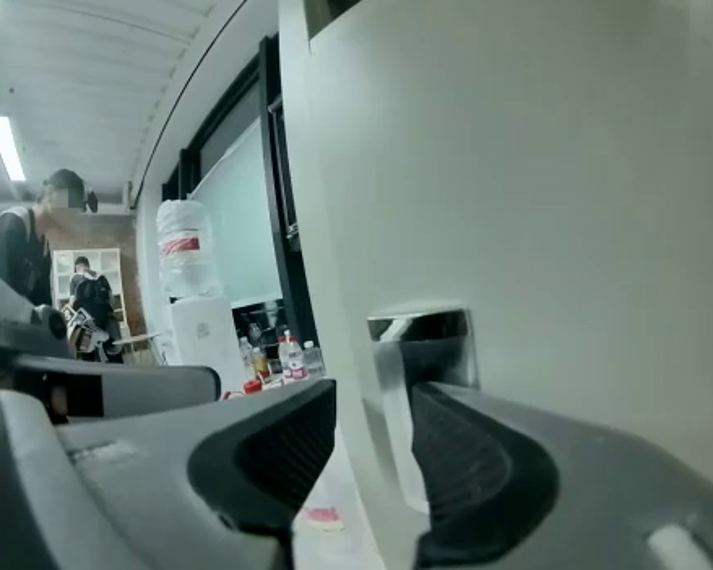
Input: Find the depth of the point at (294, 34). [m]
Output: The depth is 0.12 m.
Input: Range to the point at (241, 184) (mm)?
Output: Close to 1630 mm.
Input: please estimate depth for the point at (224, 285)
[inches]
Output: Approximately 77 in.
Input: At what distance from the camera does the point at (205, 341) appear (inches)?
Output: The point at (205, 341) sits about 39 in away.
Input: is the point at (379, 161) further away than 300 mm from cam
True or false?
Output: false
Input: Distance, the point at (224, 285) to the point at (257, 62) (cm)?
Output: About 181 cm.
